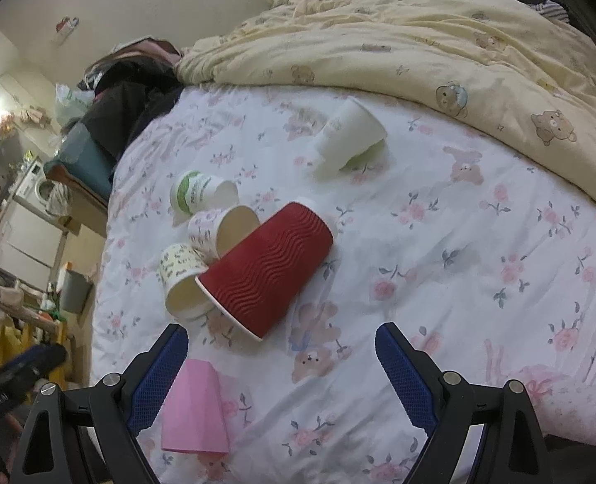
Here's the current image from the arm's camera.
Operator: Let me know the depth of the floral cup at column 177, row 279.
a: 0.238 metres
b: 0.162 metres
Robot: a: 0.238 metres
Operator: Looking at this photo, what's the depth of the point at column 285, row 179?
a: 0.352 metres
b: 0.189 metres
Robot: a: 0.352 metres
Operator: From the camera, how far is the point at column 73, row 183?
a: 0.437 metres
b: 0.774 metres
c: 0.246 metres
Robot: a: 0.437 metres
